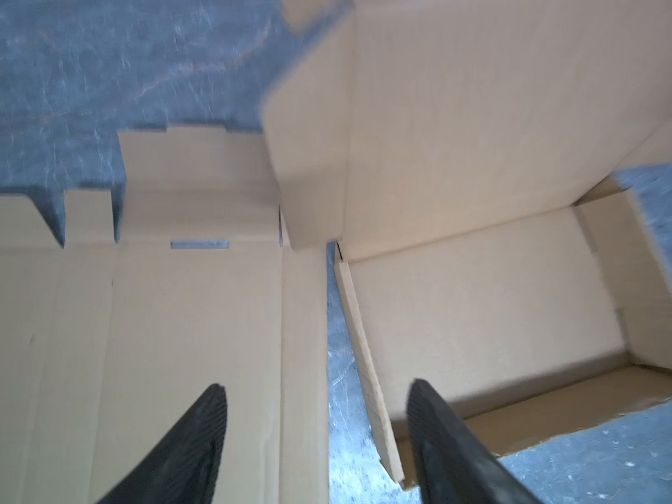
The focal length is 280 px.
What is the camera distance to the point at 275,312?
27.3 cm

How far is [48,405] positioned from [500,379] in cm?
41.6

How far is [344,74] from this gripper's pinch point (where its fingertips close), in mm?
125

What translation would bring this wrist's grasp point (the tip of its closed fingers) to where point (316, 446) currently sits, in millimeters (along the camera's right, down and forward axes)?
(-12, 115, 163)

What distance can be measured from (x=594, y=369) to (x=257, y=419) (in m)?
0.332

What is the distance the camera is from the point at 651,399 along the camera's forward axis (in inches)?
10.38

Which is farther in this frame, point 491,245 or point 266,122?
point 491,245

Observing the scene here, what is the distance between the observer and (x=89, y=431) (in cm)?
24.1

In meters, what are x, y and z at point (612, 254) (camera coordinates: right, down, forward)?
(0.281, 0.002, 0.309)

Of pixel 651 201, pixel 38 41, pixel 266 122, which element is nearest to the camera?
pixel 266 122

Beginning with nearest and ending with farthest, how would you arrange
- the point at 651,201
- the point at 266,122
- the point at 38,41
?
1. the point at 266,122
2. the point at 38,41
3. the point at 651,201

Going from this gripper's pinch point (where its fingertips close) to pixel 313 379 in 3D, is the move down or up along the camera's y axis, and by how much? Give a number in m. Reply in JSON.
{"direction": "down", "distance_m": 0.062}

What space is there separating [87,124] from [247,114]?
0.169 metres

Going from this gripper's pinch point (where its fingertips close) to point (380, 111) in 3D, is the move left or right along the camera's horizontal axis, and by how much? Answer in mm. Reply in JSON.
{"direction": "right", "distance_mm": 30}

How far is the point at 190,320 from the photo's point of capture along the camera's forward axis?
0.263 m

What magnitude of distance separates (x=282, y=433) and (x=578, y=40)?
0.327 meters

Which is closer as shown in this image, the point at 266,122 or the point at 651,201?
the point at 266,122

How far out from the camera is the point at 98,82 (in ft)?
0.939

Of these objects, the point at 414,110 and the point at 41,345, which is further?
the point at 41,345

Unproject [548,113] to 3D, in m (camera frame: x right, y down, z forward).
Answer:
(0.138, -0.085, 0.191)

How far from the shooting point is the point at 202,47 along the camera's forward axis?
0.306 m

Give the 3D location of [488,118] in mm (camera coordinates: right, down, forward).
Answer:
(93, -77, 177)

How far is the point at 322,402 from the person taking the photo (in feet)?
0.862

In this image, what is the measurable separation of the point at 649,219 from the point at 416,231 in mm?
281

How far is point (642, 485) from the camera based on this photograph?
0.292 m

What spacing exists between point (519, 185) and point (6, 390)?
19.12 inches

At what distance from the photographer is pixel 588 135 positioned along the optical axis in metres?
0.223
